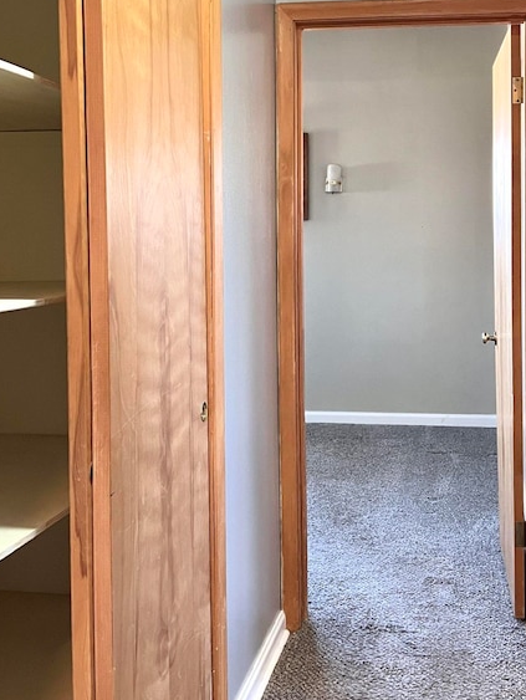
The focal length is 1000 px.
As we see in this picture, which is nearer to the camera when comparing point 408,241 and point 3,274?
point 3,274

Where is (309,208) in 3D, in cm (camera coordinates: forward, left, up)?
(643, -30, 92)

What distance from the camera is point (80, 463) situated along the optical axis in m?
1.70

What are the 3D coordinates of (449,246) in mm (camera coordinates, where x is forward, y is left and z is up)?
(6304, -1178, 653)

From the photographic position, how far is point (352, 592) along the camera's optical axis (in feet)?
12.0

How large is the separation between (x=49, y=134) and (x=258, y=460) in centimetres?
117

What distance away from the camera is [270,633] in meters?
3.11

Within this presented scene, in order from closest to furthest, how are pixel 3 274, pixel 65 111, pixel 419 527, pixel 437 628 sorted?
1. pixel 65 111
2. pixel 3 274
3. pixel 437 628
4. pixel 419 527

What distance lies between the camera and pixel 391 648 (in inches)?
125

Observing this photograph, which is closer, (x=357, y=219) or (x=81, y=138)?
(x=81, y=138)

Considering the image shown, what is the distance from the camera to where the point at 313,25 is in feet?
10.7

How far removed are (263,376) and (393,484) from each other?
2272mm

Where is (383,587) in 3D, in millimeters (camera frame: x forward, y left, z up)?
(3702, -439, -864)

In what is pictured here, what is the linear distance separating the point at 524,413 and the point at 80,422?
200 centimetres

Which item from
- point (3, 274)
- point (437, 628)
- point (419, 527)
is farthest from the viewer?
point (419, 527)

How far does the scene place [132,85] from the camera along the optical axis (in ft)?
5.85

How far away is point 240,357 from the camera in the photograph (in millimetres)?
2710

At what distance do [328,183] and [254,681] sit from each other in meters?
4.05

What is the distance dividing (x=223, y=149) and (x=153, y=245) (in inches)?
24.8

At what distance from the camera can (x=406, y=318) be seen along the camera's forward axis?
639 cm

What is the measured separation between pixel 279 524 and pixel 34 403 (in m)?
1.20

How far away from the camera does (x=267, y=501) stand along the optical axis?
3.11 m
